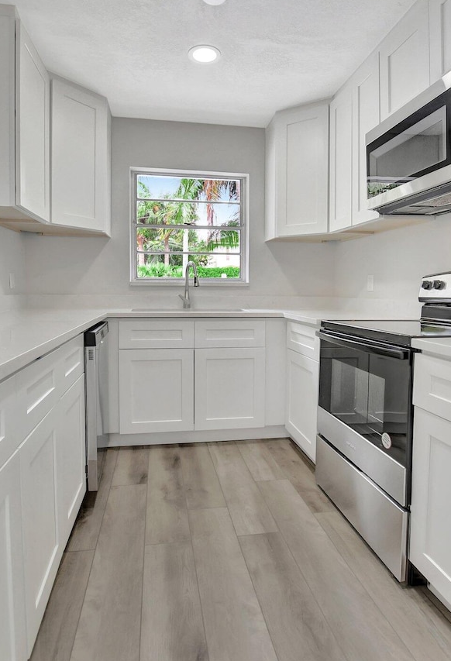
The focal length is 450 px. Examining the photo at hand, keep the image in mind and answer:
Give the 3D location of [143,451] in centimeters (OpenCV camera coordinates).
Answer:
(-53, 78, 293)

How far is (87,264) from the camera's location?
3.38 m

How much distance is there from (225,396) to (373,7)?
2.27 meters

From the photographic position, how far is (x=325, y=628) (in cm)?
136

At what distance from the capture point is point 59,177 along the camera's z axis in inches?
112

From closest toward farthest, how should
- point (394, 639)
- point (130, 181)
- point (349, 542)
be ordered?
point (394, 639) < point (349, 542) < point (130, 181)

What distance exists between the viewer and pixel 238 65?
2638mm

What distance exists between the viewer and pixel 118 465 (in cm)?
269

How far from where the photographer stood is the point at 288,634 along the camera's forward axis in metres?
1.34

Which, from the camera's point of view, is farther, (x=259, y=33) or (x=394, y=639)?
(x=259, y=33)

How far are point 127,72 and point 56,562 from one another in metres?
2.63

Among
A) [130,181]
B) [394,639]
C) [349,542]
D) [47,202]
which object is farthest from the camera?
[130,181]

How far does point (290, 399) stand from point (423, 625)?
1.69 metres

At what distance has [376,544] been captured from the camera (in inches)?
67.6

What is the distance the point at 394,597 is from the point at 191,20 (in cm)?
262

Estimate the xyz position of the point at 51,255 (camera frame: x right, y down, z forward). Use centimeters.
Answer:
(-127, -55, 331)

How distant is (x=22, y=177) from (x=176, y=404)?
1598mm

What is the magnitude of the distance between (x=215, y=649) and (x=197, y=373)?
183 cm

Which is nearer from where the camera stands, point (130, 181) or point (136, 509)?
point (136, 509)

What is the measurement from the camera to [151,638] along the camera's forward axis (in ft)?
4.36

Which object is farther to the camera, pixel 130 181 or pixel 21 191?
pixel 130 181

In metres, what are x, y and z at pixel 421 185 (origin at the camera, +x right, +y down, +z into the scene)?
(0.80, -0.59, 1.83)

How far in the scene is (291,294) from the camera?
3.68 metres
